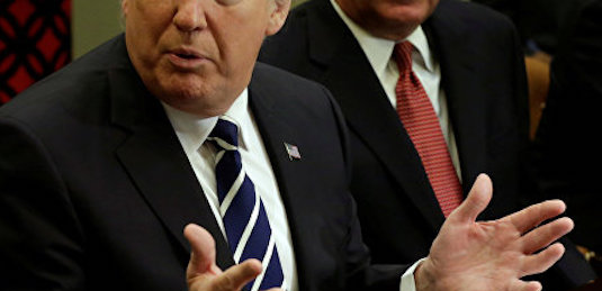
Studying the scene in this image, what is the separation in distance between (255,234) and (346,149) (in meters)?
0.36

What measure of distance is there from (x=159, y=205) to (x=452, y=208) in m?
1.03

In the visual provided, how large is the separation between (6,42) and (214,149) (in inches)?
107

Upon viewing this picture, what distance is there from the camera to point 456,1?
3313 mm

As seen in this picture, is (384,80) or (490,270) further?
(384,80)

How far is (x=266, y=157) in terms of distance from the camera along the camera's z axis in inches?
92.5

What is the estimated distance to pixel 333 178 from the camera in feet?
7.91

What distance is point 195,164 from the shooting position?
221 cm

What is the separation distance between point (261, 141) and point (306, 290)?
259mm

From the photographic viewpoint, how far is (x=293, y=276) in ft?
7.44

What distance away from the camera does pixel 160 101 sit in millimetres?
2190

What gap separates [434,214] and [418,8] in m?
0.43

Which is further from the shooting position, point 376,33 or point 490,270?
point 376,33

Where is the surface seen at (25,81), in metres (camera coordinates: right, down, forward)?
(-0.88, -0.20, 4.87)

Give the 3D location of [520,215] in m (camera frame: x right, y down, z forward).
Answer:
(0.30, 0.10, 2.16)

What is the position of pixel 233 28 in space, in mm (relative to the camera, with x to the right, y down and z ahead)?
(-96, -166, 2182)

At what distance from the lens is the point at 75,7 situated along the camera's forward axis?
712 cm

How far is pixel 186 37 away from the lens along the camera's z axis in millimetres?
2124

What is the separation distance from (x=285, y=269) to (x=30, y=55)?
279 centimetres

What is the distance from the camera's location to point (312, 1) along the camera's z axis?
123 inches
